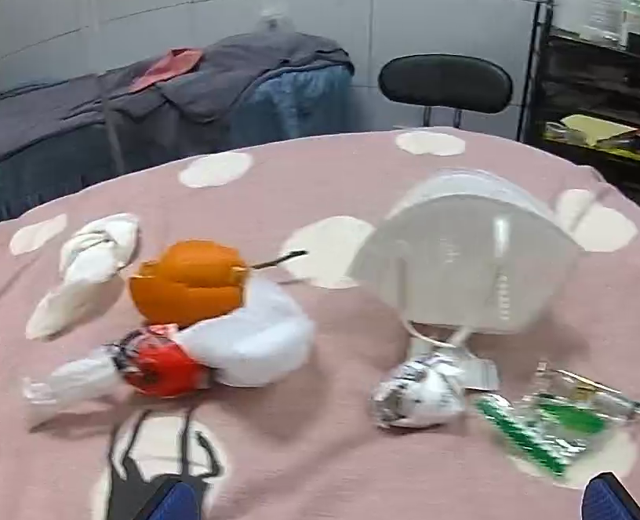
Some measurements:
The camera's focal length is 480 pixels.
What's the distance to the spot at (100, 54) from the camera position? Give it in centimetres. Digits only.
160.8
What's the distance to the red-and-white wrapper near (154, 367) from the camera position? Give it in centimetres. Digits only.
20.1
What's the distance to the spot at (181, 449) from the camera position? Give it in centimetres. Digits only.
18.9
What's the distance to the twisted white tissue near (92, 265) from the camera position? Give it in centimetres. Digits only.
31.0
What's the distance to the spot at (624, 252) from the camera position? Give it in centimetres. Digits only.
28.3
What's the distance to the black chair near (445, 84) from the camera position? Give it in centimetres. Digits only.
103.6
